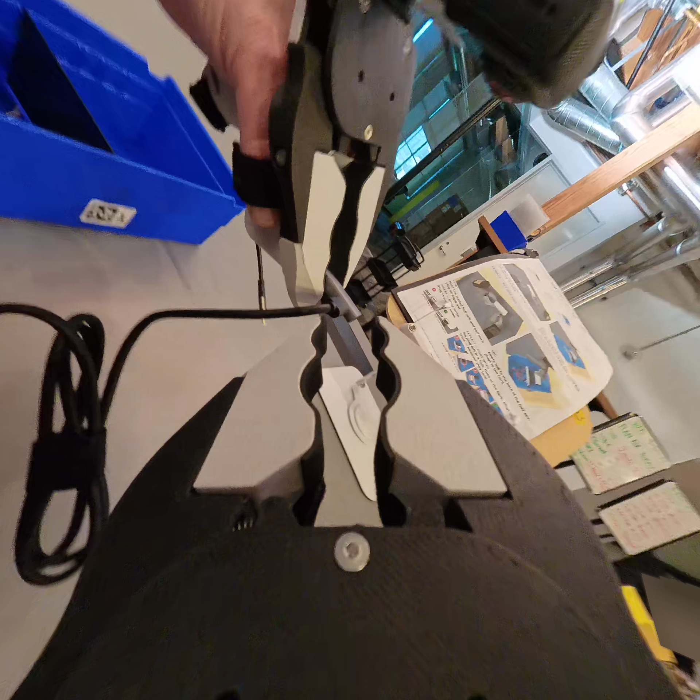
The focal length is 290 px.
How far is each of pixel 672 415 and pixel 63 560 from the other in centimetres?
524.8

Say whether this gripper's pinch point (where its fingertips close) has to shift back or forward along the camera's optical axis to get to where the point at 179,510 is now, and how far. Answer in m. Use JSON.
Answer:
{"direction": "back", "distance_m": 0.094}

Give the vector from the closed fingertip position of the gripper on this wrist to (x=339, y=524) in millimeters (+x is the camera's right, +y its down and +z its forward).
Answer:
(-14, 234, 218)

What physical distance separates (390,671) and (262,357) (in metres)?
0.40

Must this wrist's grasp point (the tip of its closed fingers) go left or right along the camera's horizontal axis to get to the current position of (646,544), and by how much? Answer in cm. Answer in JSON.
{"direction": "right", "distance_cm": 128.9}

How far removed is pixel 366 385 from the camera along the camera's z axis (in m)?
0.61

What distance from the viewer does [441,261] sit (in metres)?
4.08

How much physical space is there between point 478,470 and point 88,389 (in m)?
0.17

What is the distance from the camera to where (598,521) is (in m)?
1.39

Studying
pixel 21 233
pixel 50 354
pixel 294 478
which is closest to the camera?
pixel 294 478

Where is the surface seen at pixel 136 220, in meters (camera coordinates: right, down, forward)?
(-0.232, -0.141, 0.320)

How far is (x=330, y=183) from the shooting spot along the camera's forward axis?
0.477ft

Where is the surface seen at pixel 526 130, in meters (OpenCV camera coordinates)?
(2.199, -2.741, 3.664)

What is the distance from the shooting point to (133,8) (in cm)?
67.6

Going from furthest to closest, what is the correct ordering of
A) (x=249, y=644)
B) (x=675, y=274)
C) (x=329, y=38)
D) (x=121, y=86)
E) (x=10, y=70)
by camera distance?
(x=675, y=274) > (x=121, y=86) > (x=10, y=70) > (x=329, y=38) > (x=249, y=644)

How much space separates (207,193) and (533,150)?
4973mm

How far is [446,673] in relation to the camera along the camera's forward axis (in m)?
0.04

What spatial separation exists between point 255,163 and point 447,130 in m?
5.82

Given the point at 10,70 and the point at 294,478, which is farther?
the point at 10,70

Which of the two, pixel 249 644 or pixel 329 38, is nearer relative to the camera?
pixel 249 644

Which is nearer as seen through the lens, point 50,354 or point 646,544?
point 50,354

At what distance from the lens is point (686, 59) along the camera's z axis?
5.843ft

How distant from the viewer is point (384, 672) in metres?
0.04

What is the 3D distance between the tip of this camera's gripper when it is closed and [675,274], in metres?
5.06

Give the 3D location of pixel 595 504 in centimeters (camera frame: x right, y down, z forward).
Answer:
(329.7, 207.3, 394.3)

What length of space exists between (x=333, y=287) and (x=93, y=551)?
0.15m

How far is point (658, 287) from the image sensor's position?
11.420ft
